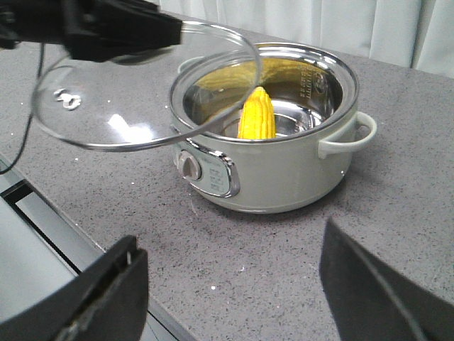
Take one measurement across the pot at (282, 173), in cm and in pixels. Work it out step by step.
Actual size ~ 24.5 cm
Edges: (222, 205), (341, 61)
Apparent size = sqrt((341 - 222)**2 + (205 - 61)**2) = 187 px
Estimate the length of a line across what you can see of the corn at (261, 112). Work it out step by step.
Actual size ~ 4.2 cm
Edges: (242, 112), (273, 112)
Apparent size = 273 - 242 = 31 px
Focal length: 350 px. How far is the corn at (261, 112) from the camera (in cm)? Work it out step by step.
Distance = focal length * actual size / apparent size = 350 * 4.2 / 31 = 47.4 cm
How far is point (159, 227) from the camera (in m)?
0.463
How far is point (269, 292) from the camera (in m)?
0.380
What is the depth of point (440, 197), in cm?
45.2
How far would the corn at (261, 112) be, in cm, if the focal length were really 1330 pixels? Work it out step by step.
Distance = focal length * actual size / apparent size = 1330 * 4.2 / 31 = 180.2 cm
